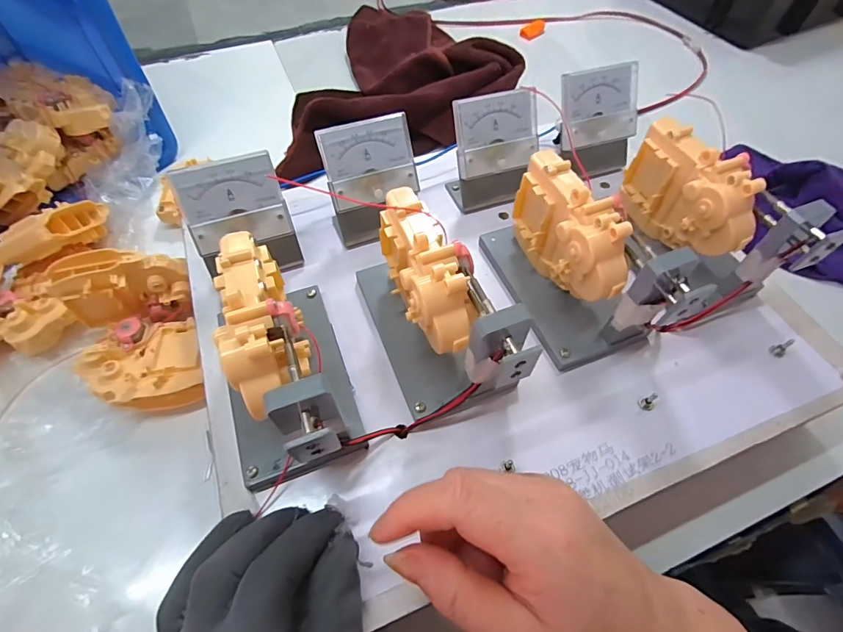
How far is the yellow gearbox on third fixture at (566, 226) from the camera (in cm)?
28.1
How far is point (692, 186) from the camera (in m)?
0.283
